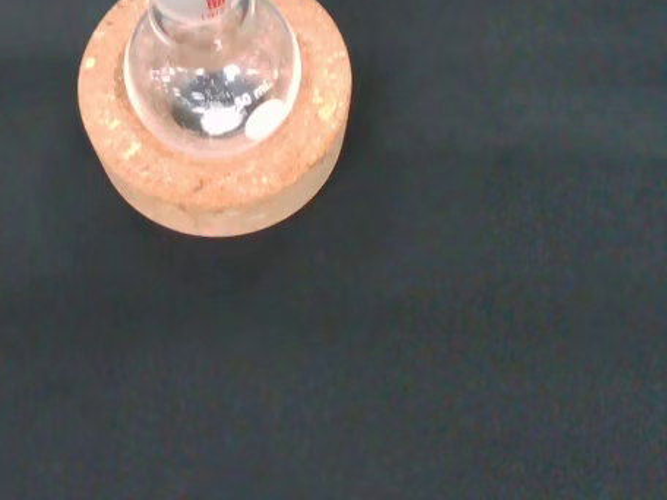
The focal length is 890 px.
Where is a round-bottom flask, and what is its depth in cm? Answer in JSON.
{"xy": [214, 72], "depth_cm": 23.4}
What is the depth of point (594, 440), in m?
0.238
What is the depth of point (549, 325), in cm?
25.0
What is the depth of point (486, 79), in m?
0.281
